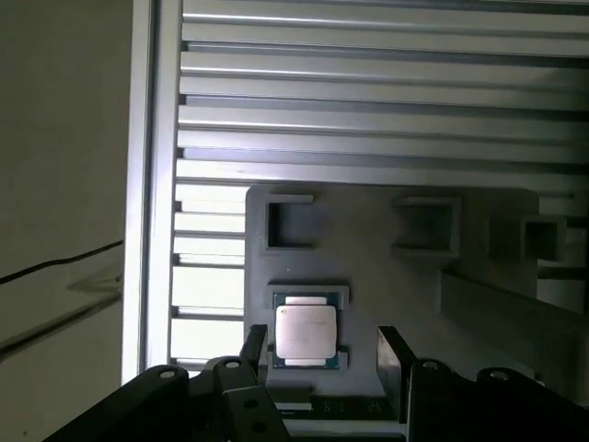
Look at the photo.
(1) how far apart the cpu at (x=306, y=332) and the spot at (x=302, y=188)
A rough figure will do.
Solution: 103 mm
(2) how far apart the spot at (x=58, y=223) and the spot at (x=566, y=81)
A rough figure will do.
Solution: 1232 mm
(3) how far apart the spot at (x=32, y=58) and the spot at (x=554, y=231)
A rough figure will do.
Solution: 1369 mm
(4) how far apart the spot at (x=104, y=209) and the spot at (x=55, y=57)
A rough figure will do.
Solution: 477 mm
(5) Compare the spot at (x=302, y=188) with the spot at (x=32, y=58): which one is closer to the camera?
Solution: the spot at (x=302, y=188)
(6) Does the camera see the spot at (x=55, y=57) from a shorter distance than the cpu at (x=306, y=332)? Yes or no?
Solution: no
